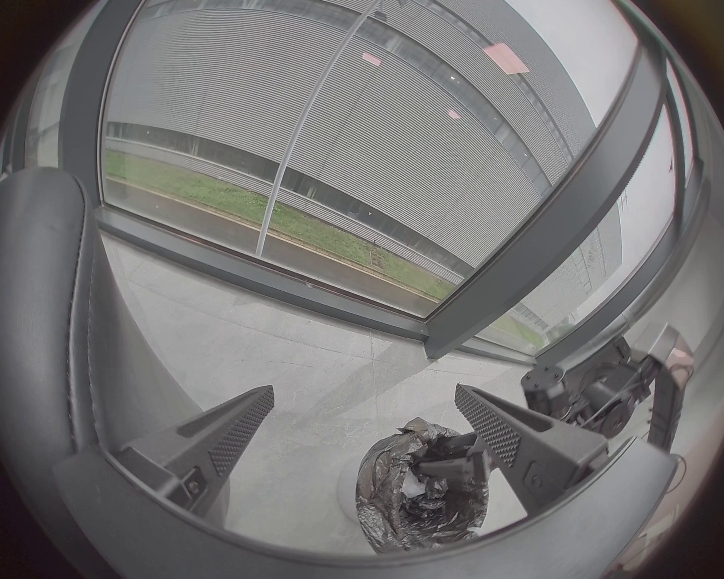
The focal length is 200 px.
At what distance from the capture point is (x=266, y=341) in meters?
0.420

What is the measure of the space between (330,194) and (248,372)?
431 mm

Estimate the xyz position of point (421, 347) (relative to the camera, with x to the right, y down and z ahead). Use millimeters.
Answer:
(208, 197, 664)

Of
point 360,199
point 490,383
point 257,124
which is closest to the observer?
point 257,124

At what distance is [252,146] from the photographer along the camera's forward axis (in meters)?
0.316

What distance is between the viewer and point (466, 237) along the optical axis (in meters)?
0.517

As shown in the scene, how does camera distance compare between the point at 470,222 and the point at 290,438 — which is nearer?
the point at 290,438

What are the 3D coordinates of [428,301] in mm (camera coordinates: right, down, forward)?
(244, 37, 708)

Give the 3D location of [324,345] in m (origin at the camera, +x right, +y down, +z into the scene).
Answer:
(-0.099, 0.138, 0.493)

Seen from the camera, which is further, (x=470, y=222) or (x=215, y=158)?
(x=470, y=222)

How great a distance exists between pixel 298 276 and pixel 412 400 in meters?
0.489

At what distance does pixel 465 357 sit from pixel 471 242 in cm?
50.3

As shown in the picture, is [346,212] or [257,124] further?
[346,212]

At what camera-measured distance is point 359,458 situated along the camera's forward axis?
35.0 cm

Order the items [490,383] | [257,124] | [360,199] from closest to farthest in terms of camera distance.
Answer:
[257,124] < [360,199] < [490,383]

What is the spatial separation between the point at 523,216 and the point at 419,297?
1.475ft

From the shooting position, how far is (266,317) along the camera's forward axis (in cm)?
45.5

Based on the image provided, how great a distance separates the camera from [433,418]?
0.506m

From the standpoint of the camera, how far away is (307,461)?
30.3 cm

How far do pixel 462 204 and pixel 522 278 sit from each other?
274mm

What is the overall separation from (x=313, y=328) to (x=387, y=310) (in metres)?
0.253

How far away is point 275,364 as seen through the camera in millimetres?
398

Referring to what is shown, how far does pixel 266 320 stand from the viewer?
0.451 metres
